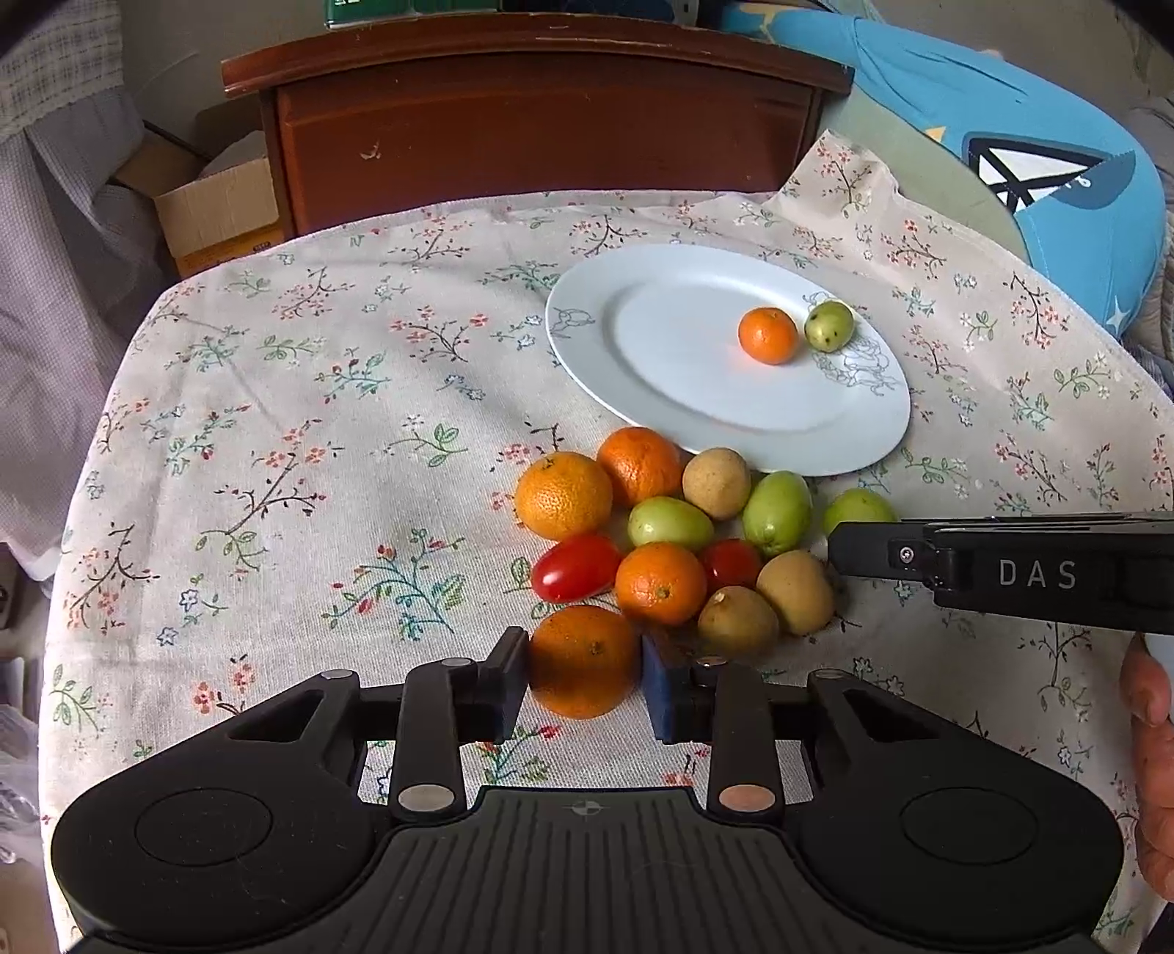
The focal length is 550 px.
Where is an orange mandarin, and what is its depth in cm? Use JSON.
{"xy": [584, 661], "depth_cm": 13.9}
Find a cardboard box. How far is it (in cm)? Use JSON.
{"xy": [213, 213], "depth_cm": 36.2}
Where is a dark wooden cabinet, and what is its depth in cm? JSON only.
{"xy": [544, 125], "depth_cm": 32.8}
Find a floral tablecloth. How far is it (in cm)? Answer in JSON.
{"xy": [279, 412], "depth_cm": 23.3}
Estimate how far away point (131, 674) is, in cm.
14.1
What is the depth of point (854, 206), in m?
0.385
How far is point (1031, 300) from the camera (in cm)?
25.9
